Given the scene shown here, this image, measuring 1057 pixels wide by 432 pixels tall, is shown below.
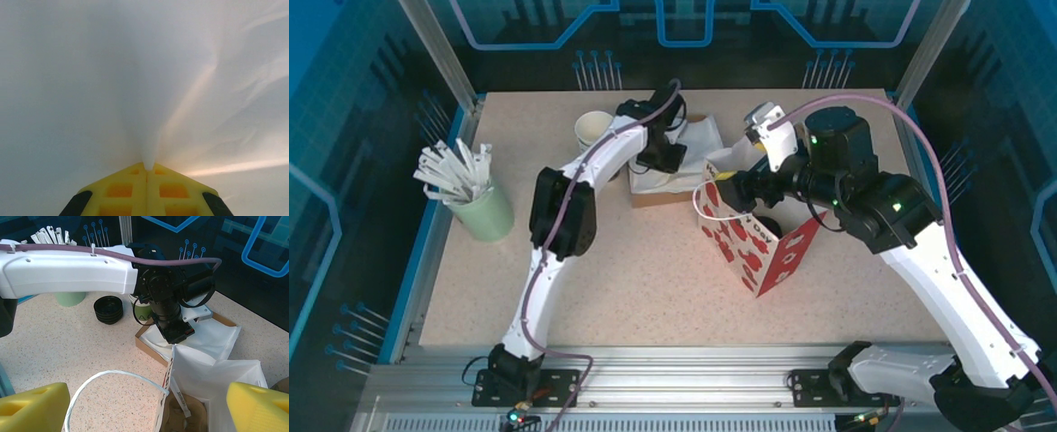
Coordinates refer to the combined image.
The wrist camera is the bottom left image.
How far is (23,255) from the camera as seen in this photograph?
21.2 cm

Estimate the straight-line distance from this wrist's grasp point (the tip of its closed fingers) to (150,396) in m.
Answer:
0.380

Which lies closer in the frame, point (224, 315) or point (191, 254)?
point (224, 315)

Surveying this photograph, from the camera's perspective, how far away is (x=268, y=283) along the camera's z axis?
0.521m

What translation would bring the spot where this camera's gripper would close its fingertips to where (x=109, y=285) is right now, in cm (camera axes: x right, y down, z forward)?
(-5.5, -9.4, 16.7)

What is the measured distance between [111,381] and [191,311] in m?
0.273

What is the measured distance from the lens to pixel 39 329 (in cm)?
57.2

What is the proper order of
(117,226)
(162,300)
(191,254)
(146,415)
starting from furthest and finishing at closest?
1. (117,226)
2. (191,254)
3. (146,415)
4. (162,300)

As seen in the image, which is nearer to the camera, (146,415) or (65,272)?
(65,272)

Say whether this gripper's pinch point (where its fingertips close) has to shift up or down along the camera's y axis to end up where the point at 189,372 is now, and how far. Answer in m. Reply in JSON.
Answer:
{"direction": "down", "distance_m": 0.036}

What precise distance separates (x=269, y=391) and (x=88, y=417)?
1.421 feet

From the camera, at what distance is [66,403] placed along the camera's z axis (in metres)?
0.091

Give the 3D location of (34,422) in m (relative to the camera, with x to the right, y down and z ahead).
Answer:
(-0.042, 0.037, 0.067)

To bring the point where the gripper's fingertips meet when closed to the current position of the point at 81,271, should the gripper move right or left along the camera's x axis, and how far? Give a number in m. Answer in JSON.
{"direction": "left", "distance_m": 0.086}

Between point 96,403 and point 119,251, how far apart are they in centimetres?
35.9

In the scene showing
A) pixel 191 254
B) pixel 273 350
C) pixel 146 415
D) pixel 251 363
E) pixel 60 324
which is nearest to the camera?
pixel 251 363

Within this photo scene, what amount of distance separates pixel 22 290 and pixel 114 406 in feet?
1.083

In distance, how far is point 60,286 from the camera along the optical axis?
240 millimetres

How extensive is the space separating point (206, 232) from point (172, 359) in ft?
1.731

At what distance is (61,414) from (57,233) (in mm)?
592

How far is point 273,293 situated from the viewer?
524mm

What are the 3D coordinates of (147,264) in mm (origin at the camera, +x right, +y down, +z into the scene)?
(3, -88, 249)

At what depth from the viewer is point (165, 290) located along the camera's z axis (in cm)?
28.6

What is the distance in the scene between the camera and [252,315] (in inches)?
23.57

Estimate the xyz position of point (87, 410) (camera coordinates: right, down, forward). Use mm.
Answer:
(-139, 207, 426)

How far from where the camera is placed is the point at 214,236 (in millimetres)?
563

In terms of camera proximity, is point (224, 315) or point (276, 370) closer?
point (276, 370)
